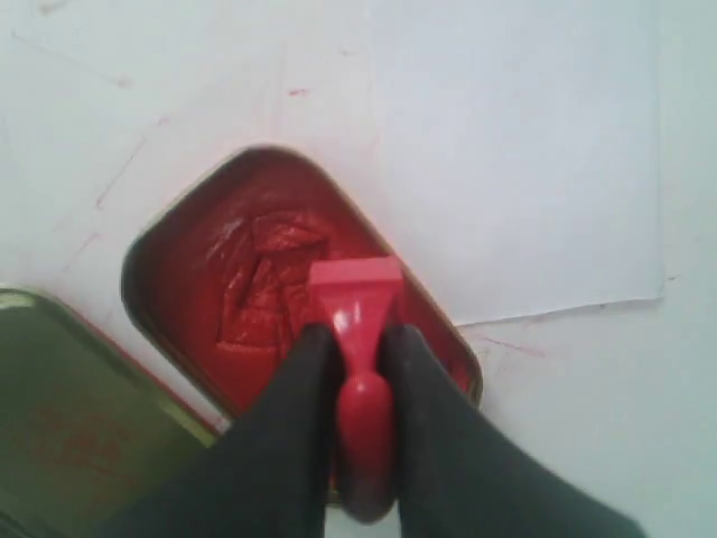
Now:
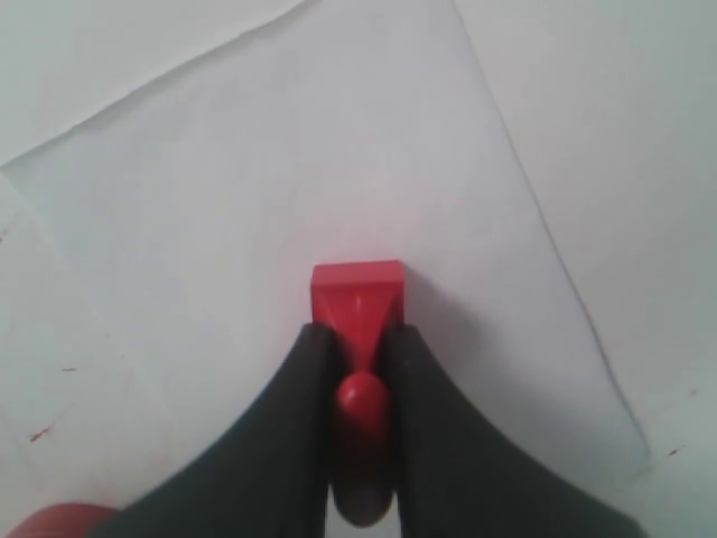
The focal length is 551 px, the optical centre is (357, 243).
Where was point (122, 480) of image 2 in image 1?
[344, 158]
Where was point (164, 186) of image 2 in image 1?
[449, 0]
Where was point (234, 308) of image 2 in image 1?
[453, 82]
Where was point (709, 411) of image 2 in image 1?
[665, 242]
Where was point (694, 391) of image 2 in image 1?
[661, 226]
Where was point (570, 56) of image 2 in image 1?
[662, 24]
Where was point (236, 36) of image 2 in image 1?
out of view
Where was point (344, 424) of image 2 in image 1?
on the gripper
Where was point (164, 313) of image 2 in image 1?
[416, 68]
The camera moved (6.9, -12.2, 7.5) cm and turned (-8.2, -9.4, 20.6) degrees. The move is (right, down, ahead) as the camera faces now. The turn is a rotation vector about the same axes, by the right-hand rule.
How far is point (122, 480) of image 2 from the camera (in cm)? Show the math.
Match in image 1: (344, 158)
Lens distortion: small
With the camera's turn undone = (344, 158) rotated by (8.2, 9.4, -20.6) degrees = (389, 70)
Shift in y = 70 - 480 = -410 px
Pixels from centre = 70 - 243 = -173 px
Depth = (focal length * move down - pixels from centre * move ahead) / shift = (551 * (-12.2) - (-173) * 7.5) / (-410) = (-6722.2 - (-1297.5)) / (-410) = -5424.7 / (-410) = 13.2 cm
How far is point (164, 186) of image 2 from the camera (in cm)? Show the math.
Match in image 1: (449, 0)
Lens distortion: small
With the camera's turn undone = (449, 0) rotated by (8.2, 9.4, -20.6) degrees = (436, -146)
Shift in y = -146 - 186 = -332 px
Pixels from centre = -146 - 243 = -389 px
Depth = (focal length * move down - pixels from centre * move ahead) / shift = (551 * (-12.2) - (-389) * 7.5) / (-332) = (-6722.2 - (-2917.5)) / (-332) = -3804.7 / (-332) = 11.5 cm
